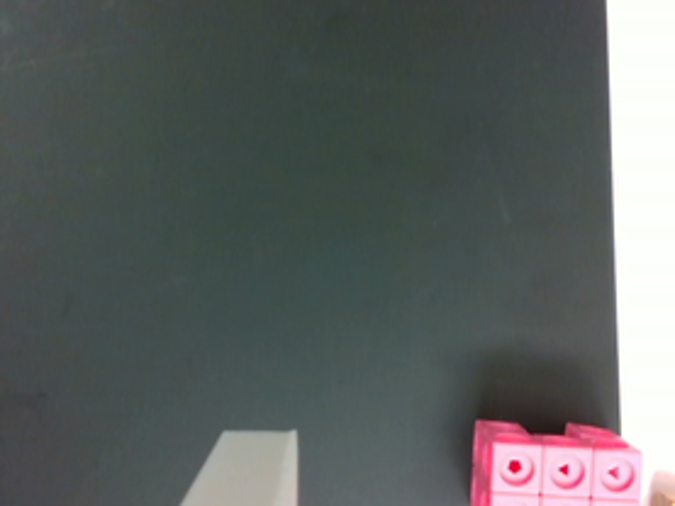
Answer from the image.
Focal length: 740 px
**Question:** In the actual world, the pink block at (556,502) is how far from the black mat at (271,190)?
**Answer:** 17.6 cm.

**Question:** Find the depth of the pink block at (556,502).
**Answer:** 29.6 cm.

**Question:** Estimate the true distance between point (520,42) and point (673,251).
**Answer:** 11.5 cm.

**Question:** distance from camera to the black mat at (271,190)?
**Answer:** 33.7 cm.

